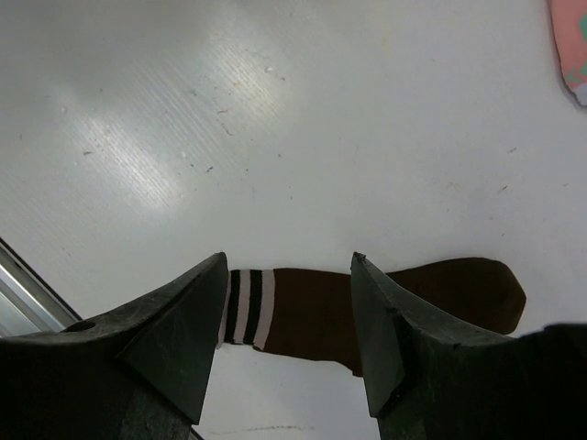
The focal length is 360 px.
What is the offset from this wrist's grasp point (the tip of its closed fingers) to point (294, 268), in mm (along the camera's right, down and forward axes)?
(0, 27, 183)

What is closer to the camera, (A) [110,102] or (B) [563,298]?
(A) [110,102]

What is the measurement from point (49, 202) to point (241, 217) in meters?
0.172

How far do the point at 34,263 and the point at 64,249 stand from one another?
30 millimetres

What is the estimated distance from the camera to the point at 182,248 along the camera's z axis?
1.072 feet

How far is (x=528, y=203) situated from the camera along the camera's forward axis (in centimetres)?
33.7

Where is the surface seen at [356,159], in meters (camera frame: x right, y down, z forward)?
(0.050, -0.053, 0.327)

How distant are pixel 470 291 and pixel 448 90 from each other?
0.184m

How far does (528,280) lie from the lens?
0.343 metres

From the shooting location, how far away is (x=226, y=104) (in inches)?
12.51

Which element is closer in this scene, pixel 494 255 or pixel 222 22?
pixel 222 22

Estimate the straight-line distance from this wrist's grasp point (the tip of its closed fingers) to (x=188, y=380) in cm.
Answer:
6.2

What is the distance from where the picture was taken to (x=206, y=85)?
316 millimetres

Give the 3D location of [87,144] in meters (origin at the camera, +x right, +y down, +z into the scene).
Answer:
(-0.188, -0.065, 0.316)

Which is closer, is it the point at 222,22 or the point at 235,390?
the point at 222,22

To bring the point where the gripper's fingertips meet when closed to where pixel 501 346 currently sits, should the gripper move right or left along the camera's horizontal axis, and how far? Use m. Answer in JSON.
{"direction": "right", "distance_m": 0.029}

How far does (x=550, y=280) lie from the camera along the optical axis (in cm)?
34.4

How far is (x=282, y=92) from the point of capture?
319mm

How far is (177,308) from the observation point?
92 mm

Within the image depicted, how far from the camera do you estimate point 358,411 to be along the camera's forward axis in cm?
34.7

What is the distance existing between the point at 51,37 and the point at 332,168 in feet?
0.877

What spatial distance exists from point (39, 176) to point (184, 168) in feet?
0.421

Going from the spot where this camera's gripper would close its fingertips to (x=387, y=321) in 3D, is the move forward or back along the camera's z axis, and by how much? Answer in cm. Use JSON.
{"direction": "back", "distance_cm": 6.3}

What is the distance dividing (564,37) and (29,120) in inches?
18.69

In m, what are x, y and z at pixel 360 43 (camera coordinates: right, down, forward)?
(0.053, -0.155, 0.318)
